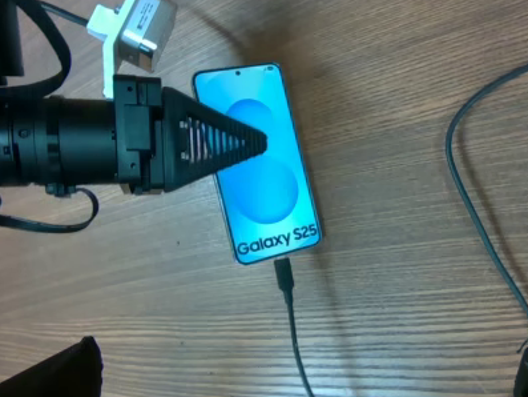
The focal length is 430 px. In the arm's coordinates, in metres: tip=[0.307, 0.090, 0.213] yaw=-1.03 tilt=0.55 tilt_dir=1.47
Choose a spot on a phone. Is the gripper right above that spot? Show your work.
Phone: pixel (265, 189)
Spot straight below the gripper: (455, 227)
Offset right in the picture ≈ -0.140 m
Offset up in the picture ≈ 0.022 m
Picture right, in the arm's axes = (cos(yaw), sin(yaw)) = (cos(-1.03), sin(-1.03)) = (0.515, -0.857)
Picture up, in the arm's axes = (-sin(yaw), cos(yaw)) = (0.857, 0.515)
Move = offset right × picture right + offset up × picture up = -0.140 × (0.515, -0.857) + 0.022 × (0.857, 0.515) = (-0.053, 0.131) m
Target = tip + move = (0.307, 0.090) + (-0.053, 0.131) = (0.254, 0.221) m
Distance to move = √((-0.053)² + 0.131²) = 0.141 m
Lined up (within 0.02 m)? 0.141 ≥ 0.02, so no
